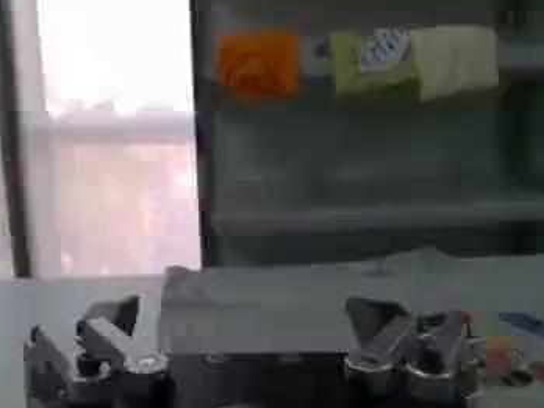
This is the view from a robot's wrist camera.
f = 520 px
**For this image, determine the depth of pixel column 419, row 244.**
65.6 in, roughly.

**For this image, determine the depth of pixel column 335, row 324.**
21.4 in, roughly.

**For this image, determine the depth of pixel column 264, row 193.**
57.5 in, roughly.

